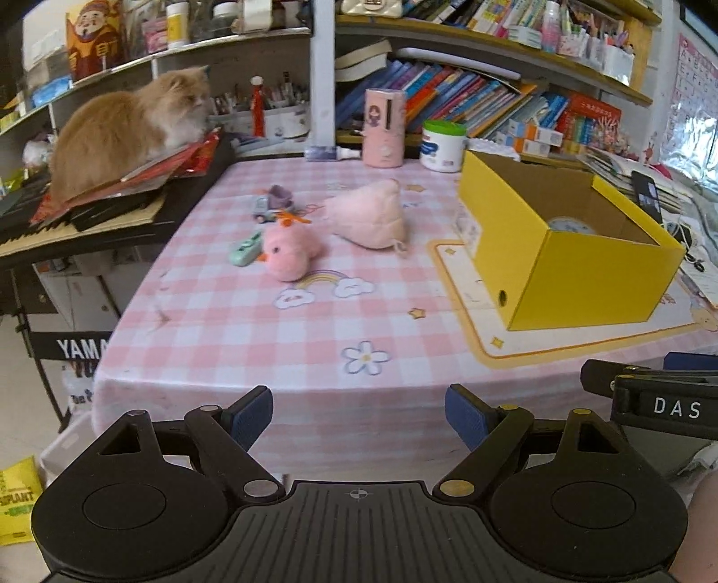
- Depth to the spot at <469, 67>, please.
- Approx. 61.6 cm.
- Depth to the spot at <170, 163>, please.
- Approx. 49.4 cm.
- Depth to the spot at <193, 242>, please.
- Approx. 41.7 cm.
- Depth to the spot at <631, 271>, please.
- Approx. 26.5 cm.
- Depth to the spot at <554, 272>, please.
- Approx. 26.4 cm.
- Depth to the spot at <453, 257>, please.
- Approx. 40.5 cm.
